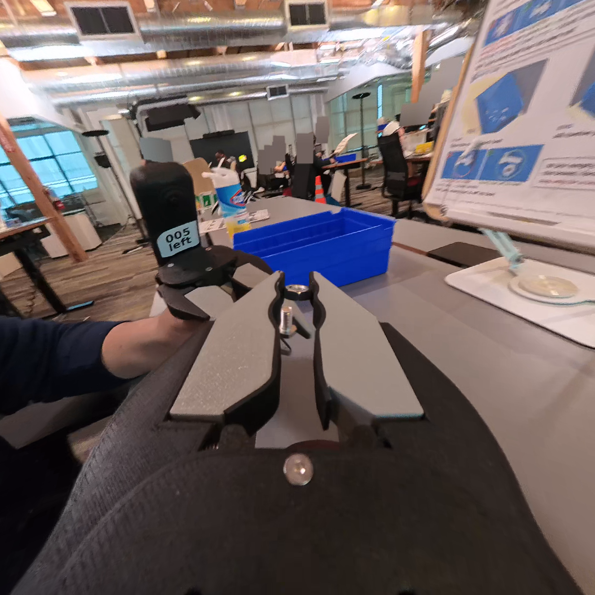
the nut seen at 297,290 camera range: 13 cm
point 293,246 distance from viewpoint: 62 cm
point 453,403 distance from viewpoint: 7 cm
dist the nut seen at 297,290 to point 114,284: 372 cm
